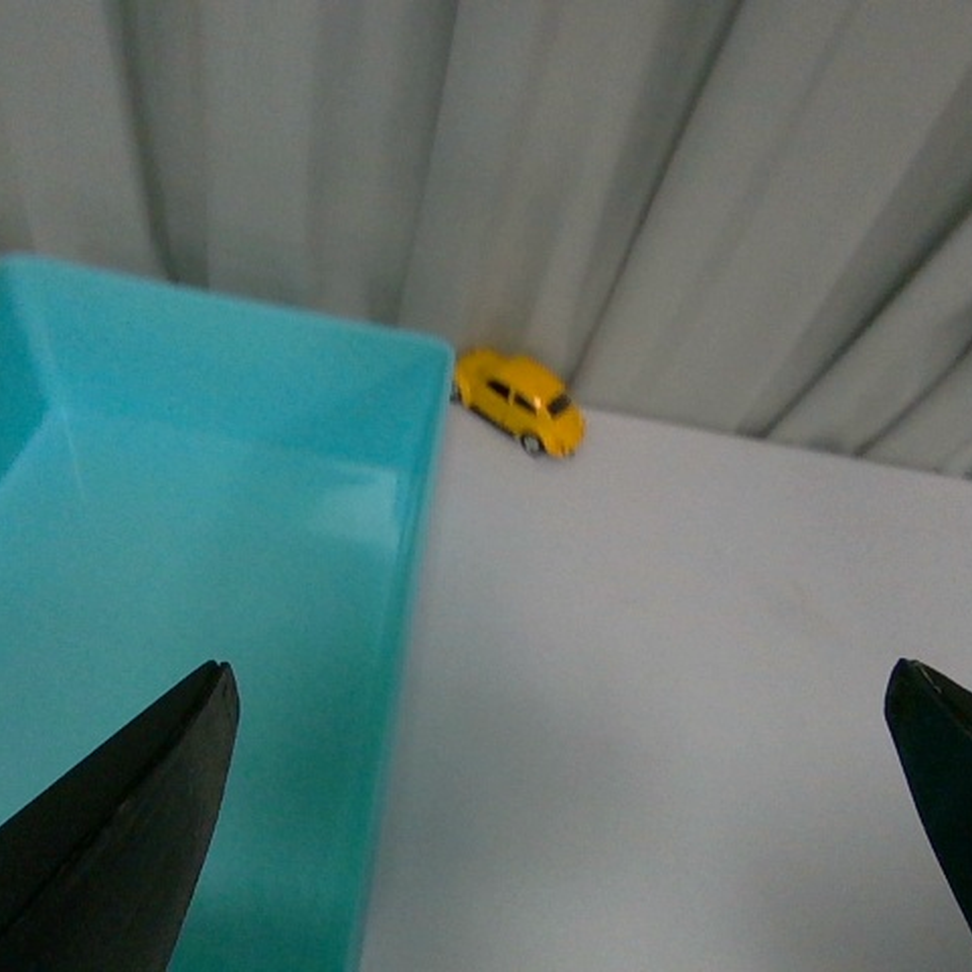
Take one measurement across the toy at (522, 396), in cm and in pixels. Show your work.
Real size ≈ 5.0 cm
Endpoints: (500, 428), (544, 365)
Apparent size = sqrt((544 - 500)^2 + (428 - 365)^2) = 77 px
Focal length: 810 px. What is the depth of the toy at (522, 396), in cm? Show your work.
Depth = focal length * real size / apparent size = 810 * 5.0 / 77 = 52.6 cm
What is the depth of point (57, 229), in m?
0.478
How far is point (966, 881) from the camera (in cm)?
8.7
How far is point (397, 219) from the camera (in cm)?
47.2
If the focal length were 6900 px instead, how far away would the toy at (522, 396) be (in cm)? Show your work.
Depth = focal length * real size / apparent size = 6900 * 5.0 / 77 = 448.1 cm
